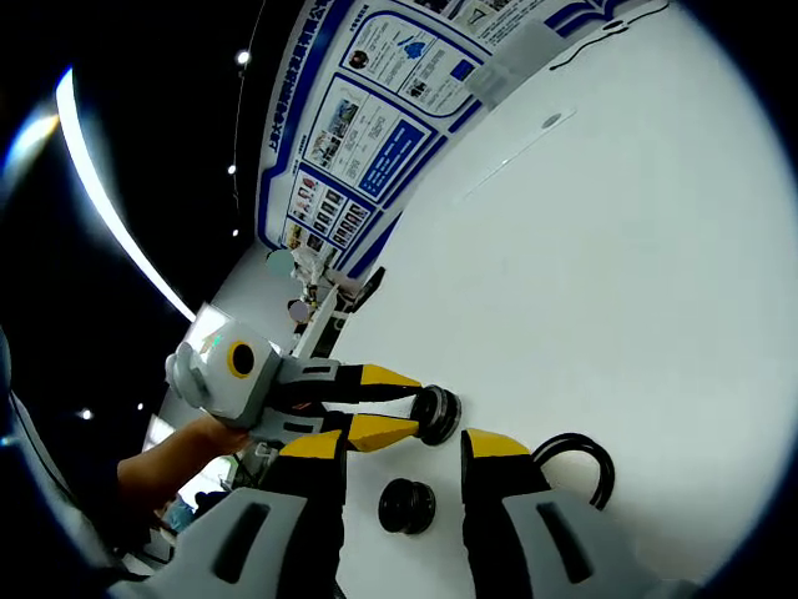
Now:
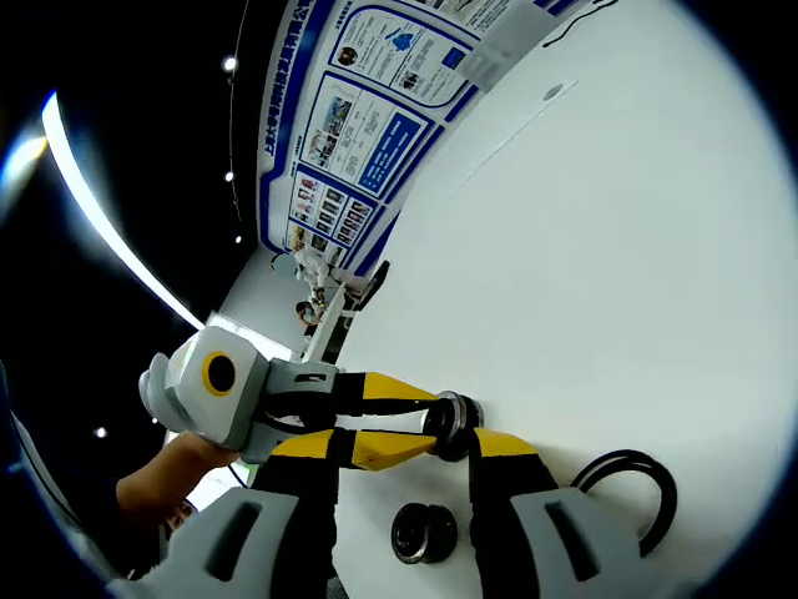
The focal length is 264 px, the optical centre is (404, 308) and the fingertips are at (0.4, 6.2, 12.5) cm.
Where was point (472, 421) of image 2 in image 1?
[452, 411]
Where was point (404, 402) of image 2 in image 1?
[395, 387]
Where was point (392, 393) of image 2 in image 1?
[385, 380]
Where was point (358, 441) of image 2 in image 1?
[354, 423]
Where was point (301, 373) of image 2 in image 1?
[308, 366]
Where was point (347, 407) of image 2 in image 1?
[346, 393]
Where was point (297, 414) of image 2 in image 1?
[303, 401]
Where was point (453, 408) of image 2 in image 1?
[436, 399]
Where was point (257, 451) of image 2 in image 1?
[266, 430]
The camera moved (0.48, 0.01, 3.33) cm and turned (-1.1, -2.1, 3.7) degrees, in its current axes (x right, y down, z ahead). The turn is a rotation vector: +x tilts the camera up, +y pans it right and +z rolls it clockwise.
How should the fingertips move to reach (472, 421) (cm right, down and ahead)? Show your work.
In image 1: (452, 411)
Lens distortion: too large to triangulate
Depth by eye ≈ 13.5 cm
Right of the camera ≈ 3.8 cm
Down from the camera ≈ 6.3 cm
From the fingertips = (right, down, depth) − fingertips = (3.8, 6.3, 13.5) − (0.4, 6.2, 12.5) = (3.4, 0.1, 1.0) cm
Is that point where the fingertips would close? maybe
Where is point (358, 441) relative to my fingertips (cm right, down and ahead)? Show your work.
In image 1: (354, 423)
Lens distortion: too large to triangulate
Depth by eye ≈ 13.4 cm
Right of the camera ≈ -2.6 cm
Down from the camera ≈ 7.4 cm
From the fingertips = (right, down, depth) − fingertips = (-2.6, 7.4, 13.4) − (0.4, 6.2, 12.5) = (-3.0, 1.2, 0.9) cm
Is that point where the fingertips would close? maybe
